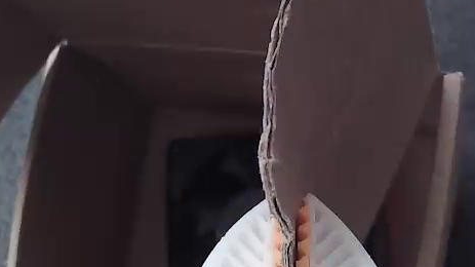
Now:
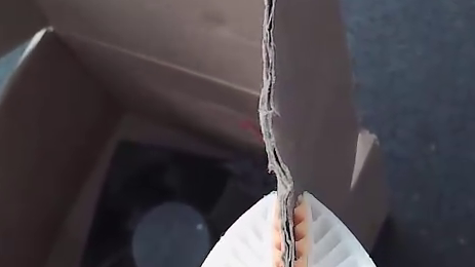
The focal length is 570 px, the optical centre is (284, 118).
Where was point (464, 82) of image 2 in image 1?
out of view
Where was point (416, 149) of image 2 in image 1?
out of view
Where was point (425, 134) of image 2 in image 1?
out of view
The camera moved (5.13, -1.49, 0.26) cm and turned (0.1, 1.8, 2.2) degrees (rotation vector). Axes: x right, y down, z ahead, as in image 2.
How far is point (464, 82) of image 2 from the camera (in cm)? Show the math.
In image 1: out of view, so can't triangulate
Depth by eye ≈ 28.6 cm
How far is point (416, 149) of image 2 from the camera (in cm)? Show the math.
In image 1: out of view, so can't triangulate
Depth by eye ≈ 27.7 cm
